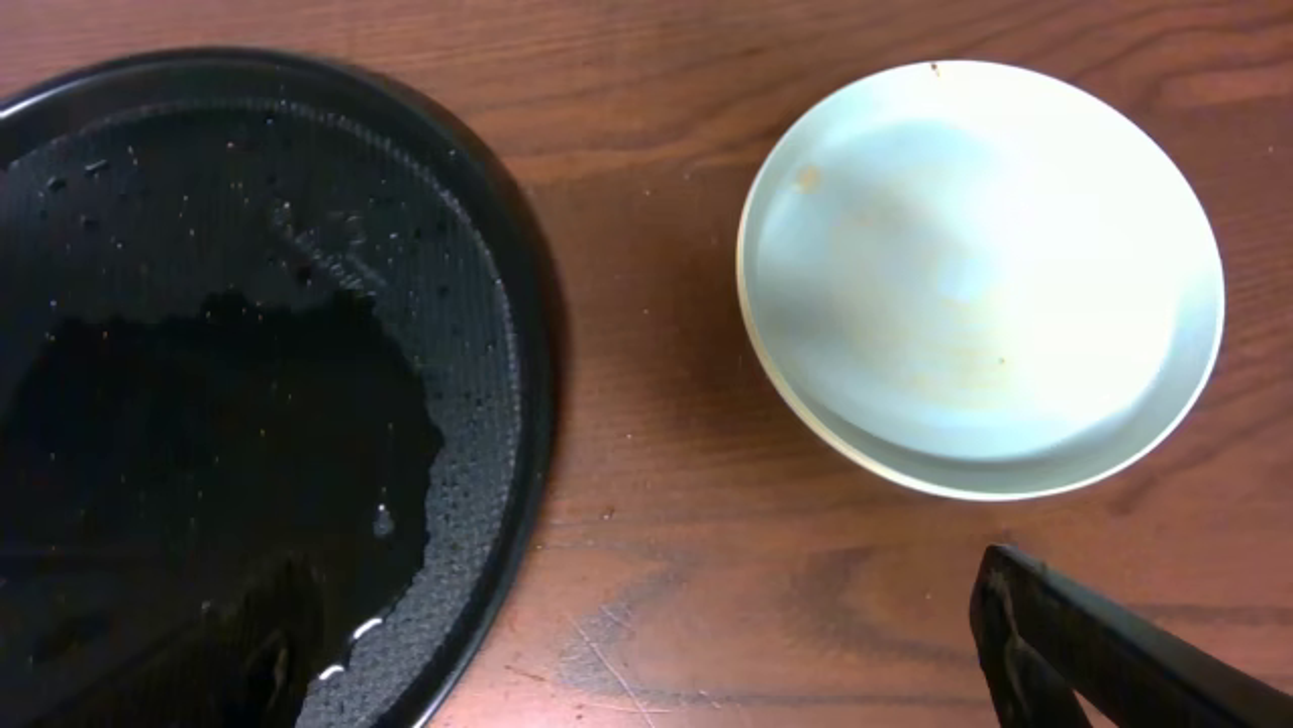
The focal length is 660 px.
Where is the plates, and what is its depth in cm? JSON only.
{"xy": [978, 274], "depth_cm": 28.6}
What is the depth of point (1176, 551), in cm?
25.5
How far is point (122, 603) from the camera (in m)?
0.27
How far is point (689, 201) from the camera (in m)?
0.31
